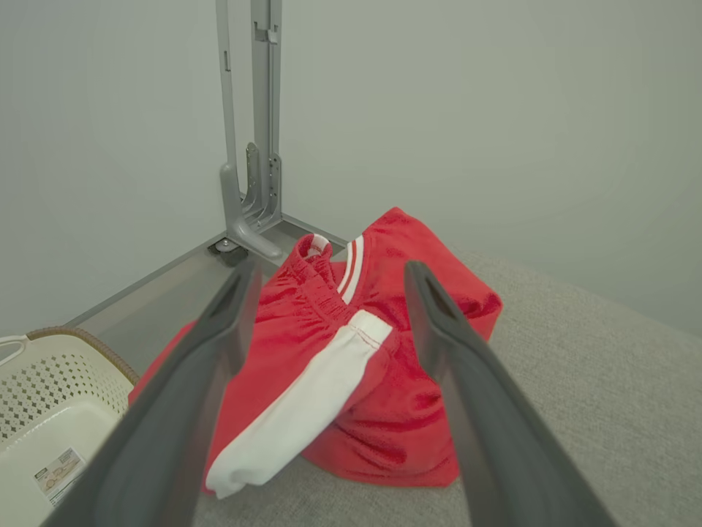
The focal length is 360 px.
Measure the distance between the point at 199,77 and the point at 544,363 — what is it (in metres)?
0.678

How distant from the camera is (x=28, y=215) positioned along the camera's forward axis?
0.448m

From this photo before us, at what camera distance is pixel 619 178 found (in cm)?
55.4

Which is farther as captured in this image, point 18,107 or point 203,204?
point 203,204

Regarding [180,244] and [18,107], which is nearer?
[18,107]

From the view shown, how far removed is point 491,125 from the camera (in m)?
0.599

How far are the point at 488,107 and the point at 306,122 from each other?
0.367 metres

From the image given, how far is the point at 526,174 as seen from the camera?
0.612 metres

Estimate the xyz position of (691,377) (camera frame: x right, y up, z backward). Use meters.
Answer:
(0.264, -0.088, -0.290)

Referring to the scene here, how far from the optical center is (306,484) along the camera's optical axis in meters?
0.199

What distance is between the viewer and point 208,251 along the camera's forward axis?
2.928 feet

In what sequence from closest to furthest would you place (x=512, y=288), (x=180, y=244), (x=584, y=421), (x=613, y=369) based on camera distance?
(x=584, y=421)
(x=613, y=369)
(x=512, y=288)
(x=180, y=244)

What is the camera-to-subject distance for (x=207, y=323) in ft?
0.259

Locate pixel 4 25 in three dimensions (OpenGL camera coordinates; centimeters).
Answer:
(-38.7, 26.7, -34.2)

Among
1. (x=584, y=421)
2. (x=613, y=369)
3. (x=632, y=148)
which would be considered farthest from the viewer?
(x=632, y=148)

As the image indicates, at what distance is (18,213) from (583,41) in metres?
0.804

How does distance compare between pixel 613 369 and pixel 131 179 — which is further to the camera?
pixel 131 179

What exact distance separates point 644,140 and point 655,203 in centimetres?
9.5

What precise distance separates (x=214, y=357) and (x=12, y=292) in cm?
60.4

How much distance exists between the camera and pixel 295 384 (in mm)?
169

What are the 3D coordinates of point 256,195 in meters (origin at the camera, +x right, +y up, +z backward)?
(-0.243, 0.176, -0.903)

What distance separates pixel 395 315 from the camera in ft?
0.730

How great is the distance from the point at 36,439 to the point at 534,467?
0.639 m
